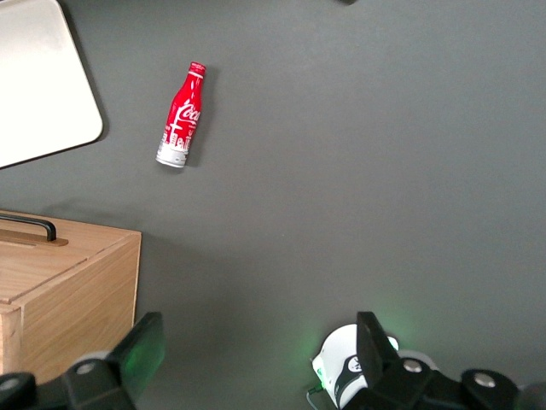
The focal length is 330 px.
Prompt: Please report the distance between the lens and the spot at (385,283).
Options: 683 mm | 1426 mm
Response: 683 mm

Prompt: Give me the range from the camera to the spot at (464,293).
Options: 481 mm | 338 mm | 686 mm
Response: 686 mm

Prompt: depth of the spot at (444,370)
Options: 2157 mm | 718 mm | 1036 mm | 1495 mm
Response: 718 mm

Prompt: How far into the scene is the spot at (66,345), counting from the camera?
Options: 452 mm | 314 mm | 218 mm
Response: 452 mm

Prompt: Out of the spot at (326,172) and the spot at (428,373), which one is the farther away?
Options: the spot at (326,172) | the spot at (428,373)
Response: the spot at (326,172)

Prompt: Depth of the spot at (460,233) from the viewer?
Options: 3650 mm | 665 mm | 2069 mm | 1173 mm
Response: 665 mm

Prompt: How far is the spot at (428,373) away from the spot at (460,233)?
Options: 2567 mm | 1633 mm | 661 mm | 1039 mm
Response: 661 mm

